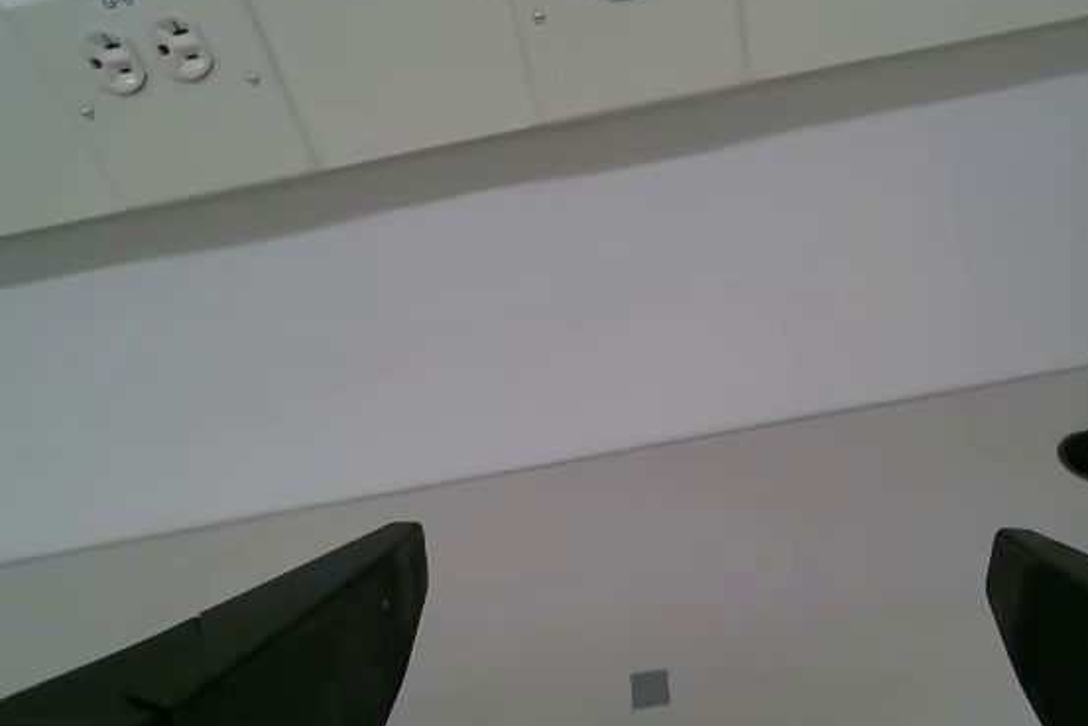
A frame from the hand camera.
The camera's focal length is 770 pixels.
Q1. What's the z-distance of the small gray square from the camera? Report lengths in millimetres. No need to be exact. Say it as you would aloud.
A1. Four hundred ninety-four millimetres

